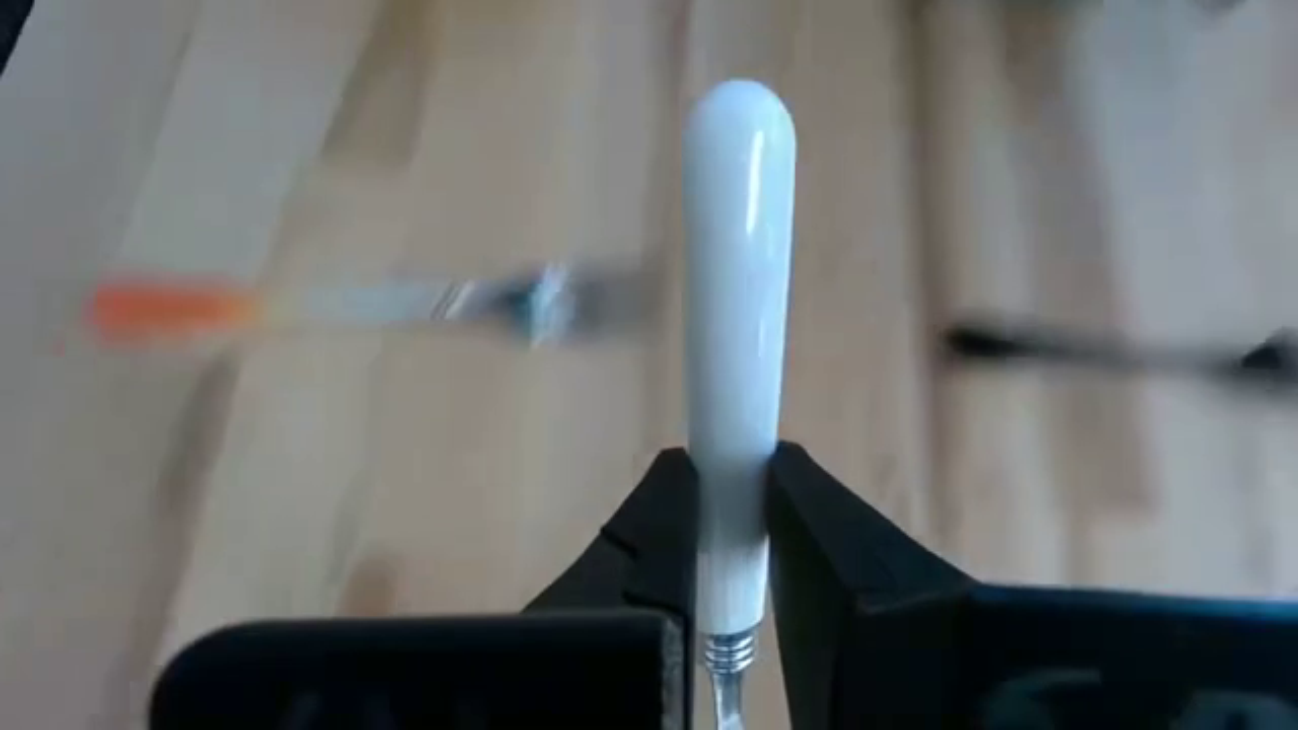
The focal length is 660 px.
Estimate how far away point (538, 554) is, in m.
0.194
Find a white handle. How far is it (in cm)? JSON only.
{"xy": [735, 414], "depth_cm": 9.3}
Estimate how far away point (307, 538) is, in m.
0.187
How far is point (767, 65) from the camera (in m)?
0.258
